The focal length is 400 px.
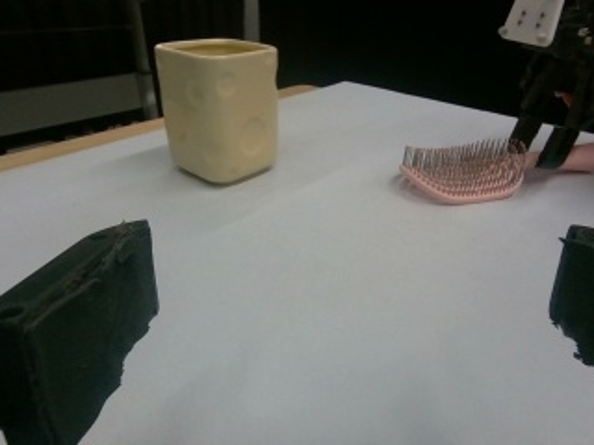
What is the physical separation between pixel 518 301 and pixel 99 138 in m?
0.496

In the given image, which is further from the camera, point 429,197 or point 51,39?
point 51,39

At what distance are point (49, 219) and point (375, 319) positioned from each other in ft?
0.830

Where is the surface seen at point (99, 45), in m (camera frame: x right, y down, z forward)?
(-0.831, -0.749, 1.731)

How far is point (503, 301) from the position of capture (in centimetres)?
24.2

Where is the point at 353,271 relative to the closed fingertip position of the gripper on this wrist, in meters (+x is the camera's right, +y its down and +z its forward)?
(0.023, 0.025, 0.151)

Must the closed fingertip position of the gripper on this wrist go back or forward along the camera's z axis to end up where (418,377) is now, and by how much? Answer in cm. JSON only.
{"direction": "forward", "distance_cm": 8.2}

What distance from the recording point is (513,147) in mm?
380

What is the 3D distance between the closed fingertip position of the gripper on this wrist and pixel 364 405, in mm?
104

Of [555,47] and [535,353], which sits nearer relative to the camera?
[535,353]

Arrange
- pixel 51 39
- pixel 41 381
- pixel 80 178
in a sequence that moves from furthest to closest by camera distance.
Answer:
pixel 51 39, pixel 80 178, pixel 41 381

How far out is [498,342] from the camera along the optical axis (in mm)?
215

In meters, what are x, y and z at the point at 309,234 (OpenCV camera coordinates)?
(0.010, 0.009, 0.301)

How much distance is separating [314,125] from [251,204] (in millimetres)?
221

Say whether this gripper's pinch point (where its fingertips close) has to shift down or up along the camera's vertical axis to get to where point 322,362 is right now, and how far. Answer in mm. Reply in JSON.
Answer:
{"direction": "down", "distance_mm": 63}

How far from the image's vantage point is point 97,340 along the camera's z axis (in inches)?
2.80

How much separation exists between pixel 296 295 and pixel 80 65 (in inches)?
73.51

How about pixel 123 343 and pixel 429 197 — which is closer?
pixel 123 343

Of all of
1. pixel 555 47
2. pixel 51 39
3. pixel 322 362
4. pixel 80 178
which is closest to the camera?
pixel 322 362

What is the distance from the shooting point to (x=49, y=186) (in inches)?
14.11

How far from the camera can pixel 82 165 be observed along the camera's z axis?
39.5 cm

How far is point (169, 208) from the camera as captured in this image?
33.0 cm

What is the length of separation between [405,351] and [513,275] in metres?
0.109

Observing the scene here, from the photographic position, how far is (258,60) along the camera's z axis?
0.328m

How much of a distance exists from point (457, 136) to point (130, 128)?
1.398 feet

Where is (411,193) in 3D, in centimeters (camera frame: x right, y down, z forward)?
(10.4, -2.6, 36.1)

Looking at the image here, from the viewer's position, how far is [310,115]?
1.796ft
